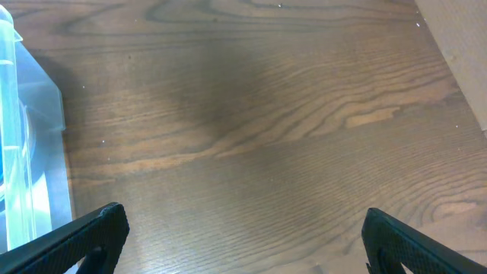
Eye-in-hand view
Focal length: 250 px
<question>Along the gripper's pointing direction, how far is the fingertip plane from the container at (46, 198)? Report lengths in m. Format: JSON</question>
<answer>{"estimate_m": 0.171}</answer>
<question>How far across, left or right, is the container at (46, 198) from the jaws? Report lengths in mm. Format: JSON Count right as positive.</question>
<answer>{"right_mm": -244}</answer>
